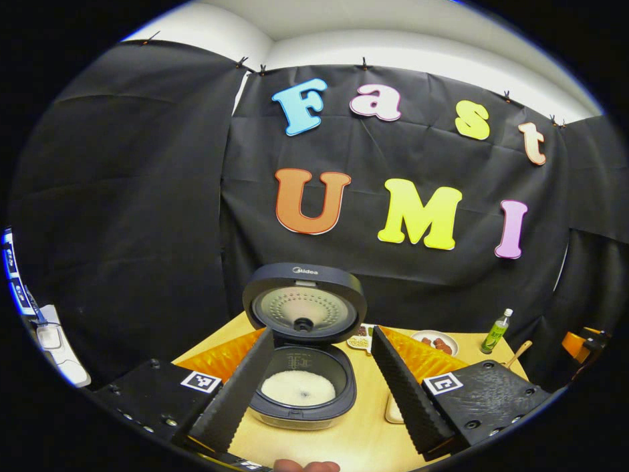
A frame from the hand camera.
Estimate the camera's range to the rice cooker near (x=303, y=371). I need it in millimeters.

411

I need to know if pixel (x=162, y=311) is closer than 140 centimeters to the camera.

Yes

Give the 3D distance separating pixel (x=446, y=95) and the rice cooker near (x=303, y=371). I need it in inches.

49.3

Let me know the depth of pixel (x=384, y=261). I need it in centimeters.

81.4

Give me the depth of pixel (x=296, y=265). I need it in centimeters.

30.8

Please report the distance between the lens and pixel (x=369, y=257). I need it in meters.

0.830

